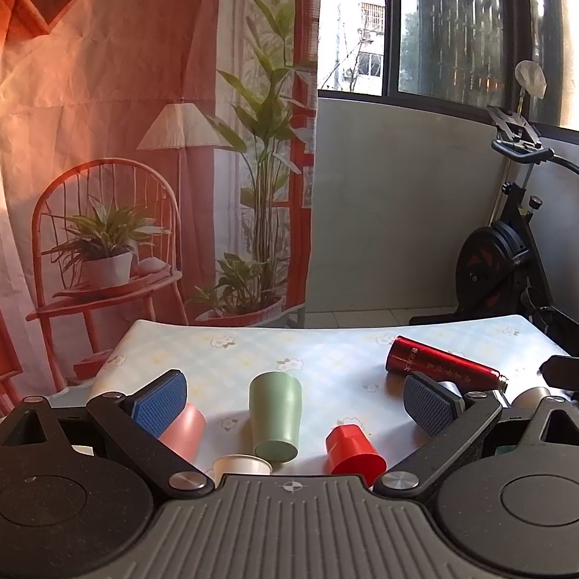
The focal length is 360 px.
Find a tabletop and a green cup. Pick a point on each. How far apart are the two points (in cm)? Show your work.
Tabletop: pixel (348, 343), depth: about 64.0 cm
Green cup: pixel (275, 416), depth: about 40.0 cm
Offset in the image plane: about 12.9 cm
Depth offset = 64.0 - 40.0 = 24.0 cm
Straight-line distance = sqrt(offset in the image plane^2 + depth offset^2) = sqrt(12.9^2 + 24.0^2) = 27.2 cm
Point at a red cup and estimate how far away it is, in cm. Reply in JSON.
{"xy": [353, 450], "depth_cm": 35.1}
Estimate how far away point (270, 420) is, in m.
0.396
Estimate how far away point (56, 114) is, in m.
0.585
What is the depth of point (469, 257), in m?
1.459
